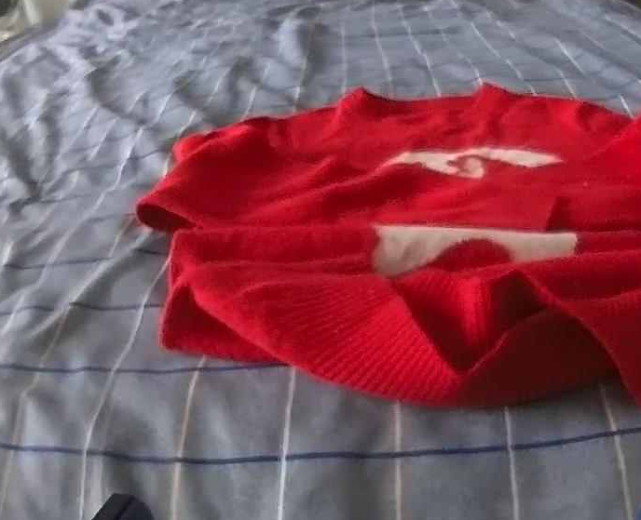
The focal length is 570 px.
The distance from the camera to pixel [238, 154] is 0.426 meters.
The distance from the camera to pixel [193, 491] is 0.233 meters.
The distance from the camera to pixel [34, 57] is 0.992 meters.
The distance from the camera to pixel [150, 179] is 0.474 meters.
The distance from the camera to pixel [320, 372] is 0.241 meters.
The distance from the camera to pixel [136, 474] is 0.242 meters.
